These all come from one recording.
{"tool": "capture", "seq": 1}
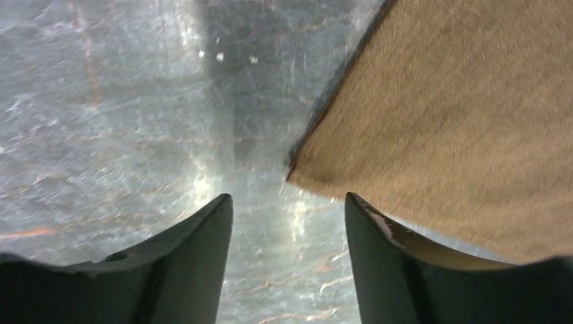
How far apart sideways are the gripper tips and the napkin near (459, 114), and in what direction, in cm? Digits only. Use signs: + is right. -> 8.5
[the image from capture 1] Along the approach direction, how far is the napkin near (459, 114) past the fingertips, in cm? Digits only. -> 2.8
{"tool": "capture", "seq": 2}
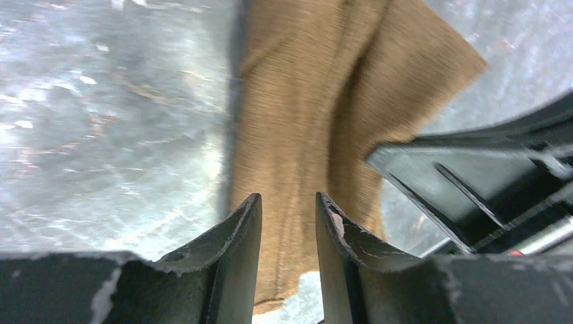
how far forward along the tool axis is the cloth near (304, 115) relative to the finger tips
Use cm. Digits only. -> 6.4
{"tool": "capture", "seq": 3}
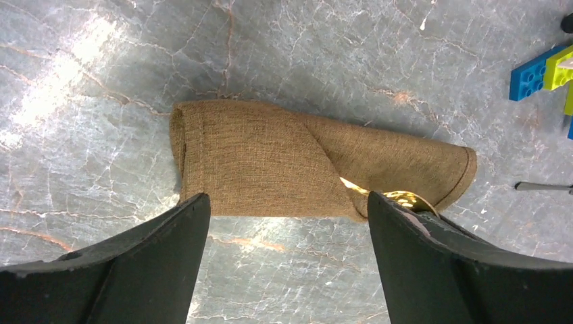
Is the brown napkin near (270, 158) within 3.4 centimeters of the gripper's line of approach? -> yes
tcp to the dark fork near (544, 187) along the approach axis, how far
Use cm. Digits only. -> 15.1
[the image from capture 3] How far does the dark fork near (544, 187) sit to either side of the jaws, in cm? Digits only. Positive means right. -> 36.4
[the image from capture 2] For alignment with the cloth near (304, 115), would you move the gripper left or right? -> right
